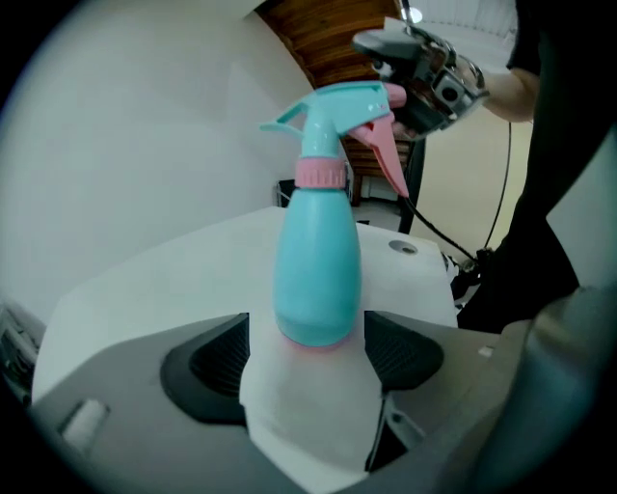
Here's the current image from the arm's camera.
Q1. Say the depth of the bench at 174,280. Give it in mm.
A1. Roughly 200 mm.

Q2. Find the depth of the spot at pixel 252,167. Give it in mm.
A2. Close to 1175 mm.

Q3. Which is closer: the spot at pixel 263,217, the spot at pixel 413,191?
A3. Pretty sure it's the spot at pixel 263,217.

